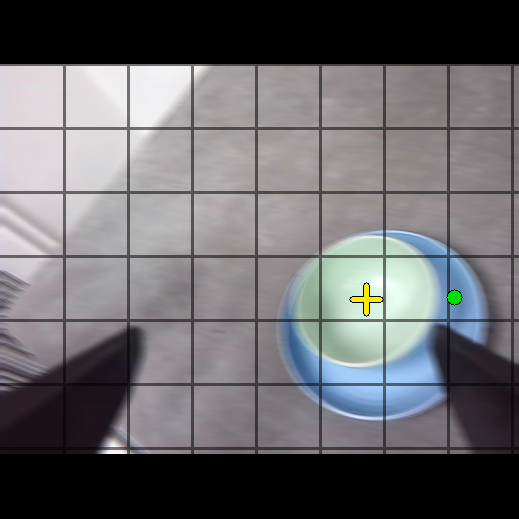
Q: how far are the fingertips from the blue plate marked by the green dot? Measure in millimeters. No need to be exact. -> About 306 millimeters.
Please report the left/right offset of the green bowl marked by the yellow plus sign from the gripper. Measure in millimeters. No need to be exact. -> 86 millimeters to the right.
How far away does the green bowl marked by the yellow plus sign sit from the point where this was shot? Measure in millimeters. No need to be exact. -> About 427 millimeters.
